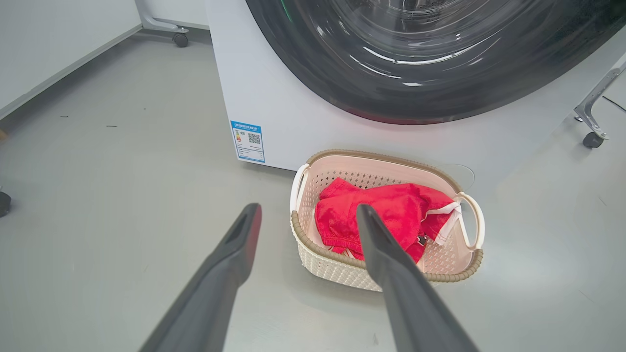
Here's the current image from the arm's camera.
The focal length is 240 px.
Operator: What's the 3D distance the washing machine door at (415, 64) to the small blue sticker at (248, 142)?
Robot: About 13.8 inches.
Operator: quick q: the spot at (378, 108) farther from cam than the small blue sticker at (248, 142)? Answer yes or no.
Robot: No.
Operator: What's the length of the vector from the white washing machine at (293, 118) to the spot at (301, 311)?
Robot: About 13.6 inches.
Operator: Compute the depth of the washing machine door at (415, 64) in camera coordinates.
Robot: About 13.1 inches.
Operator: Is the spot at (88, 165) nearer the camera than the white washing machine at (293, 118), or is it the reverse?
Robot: The white washing machine at (293, 118).
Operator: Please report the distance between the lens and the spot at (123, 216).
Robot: About 18.9 inches.
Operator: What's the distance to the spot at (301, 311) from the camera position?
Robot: About 15.8 inches.
